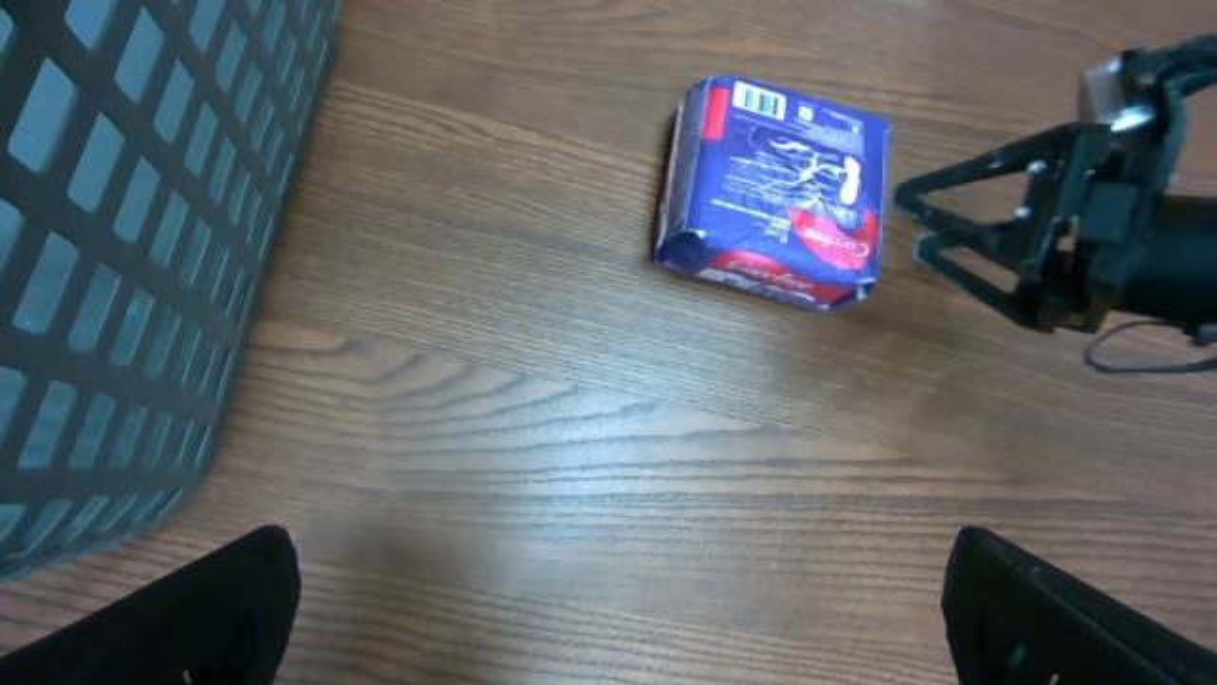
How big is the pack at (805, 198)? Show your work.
Real size ≈ 13.2 cm
Opposite edges: (668, 171), (882, 213)
Size in pixels = √((882 - 668)² + (213 - 171)²) = 218 px
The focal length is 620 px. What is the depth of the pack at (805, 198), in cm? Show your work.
Distance = focal length · real size / size in pixels = 620 · 13.2 / 218 = 37.5 cm
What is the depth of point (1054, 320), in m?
0.314
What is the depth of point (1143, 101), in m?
0.280
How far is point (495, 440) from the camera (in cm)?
35.4
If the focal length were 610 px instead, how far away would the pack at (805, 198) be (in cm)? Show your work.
Distance = focal length · real size / size in pixels = 610 · 13.2 / 218 = 36.9 cm
